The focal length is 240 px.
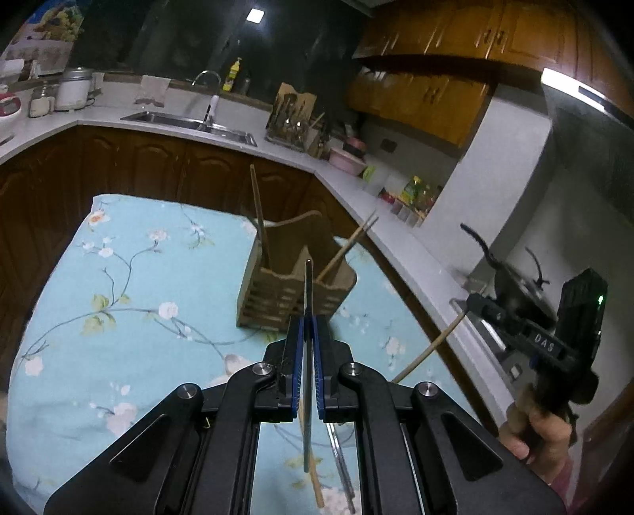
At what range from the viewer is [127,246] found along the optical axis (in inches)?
14.65

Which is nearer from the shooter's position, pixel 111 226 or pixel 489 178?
pixel 111 226

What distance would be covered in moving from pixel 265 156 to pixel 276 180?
0.516 ft

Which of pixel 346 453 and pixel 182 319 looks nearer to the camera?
pixel 346 453

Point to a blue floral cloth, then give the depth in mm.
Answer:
[130,301], 297 mm

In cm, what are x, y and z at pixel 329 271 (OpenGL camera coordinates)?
(3.9, -1.8, -38.2)

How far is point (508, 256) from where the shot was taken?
812 mm

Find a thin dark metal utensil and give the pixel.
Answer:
(307,285)

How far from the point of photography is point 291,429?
0.258 metres

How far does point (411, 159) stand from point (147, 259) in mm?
1553

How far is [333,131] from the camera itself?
1.727 metres

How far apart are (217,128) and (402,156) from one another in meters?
1.252

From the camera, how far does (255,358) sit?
0.328m

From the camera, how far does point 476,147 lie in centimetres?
76.2

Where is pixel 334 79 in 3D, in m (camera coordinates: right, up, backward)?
(0.237, 1.455, -1.570)

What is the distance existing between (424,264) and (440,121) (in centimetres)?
70.0

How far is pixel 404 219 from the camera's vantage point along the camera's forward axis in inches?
45.25

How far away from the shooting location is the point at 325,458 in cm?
23.5

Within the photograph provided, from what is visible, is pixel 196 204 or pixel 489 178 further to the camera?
pixel 196 204
